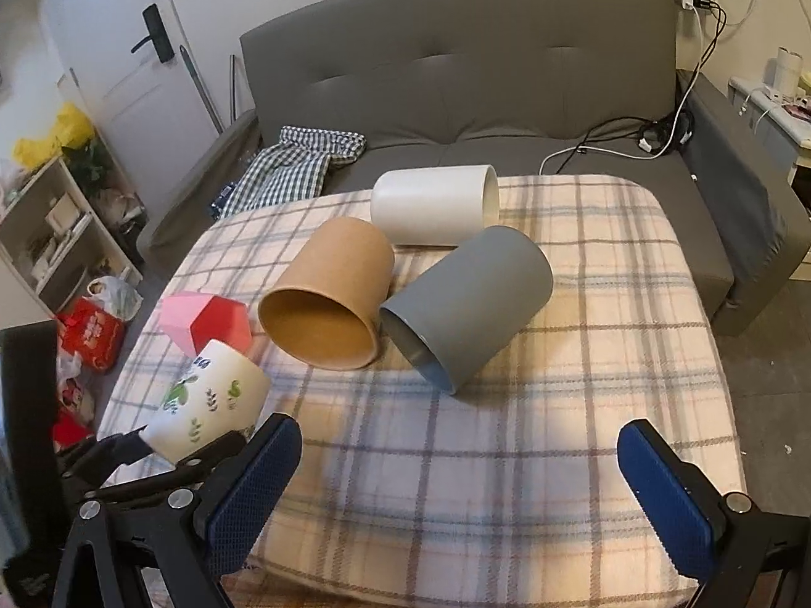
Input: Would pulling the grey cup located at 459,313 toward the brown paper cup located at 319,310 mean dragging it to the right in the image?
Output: no
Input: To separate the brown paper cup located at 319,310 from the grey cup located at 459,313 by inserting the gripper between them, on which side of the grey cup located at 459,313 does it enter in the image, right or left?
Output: left
